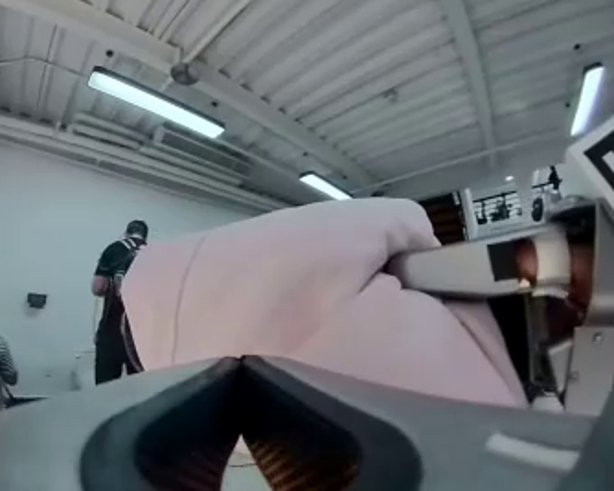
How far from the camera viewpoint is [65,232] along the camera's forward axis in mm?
2078

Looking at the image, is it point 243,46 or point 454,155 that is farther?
point 454,155

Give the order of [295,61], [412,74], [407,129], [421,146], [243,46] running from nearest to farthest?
[243,46], [295,61], [412,74], [407,129], [421,146]

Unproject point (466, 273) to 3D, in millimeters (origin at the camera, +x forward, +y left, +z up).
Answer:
(140, -82, -15)

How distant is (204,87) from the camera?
5.875 ft

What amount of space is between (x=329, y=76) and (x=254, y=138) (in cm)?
114.7

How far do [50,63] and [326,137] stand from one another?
110.34 inches

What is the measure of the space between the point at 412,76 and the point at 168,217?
302.5cm

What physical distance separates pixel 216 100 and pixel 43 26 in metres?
1.549

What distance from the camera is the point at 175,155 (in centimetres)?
264.4

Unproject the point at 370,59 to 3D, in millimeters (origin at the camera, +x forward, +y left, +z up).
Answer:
(1975, -564, 1453)

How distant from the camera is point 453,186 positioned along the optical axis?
403.6 centimetres

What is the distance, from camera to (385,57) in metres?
1.969

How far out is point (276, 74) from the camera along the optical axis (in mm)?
2033

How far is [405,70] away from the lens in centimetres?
211.5

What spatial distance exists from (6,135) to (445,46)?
392.6 centimetres

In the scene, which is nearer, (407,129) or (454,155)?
(407,129)

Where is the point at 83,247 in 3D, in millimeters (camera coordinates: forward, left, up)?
(2230, 2238, -53)

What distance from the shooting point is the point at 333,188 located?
12.136ft

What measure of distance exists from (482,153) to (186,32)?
3.429 metres

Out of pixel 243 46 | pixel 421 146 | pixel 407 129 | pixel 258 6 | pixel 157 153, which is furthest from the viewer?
pixel 421 146

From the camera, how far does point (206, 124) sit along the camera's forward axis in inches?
80.93
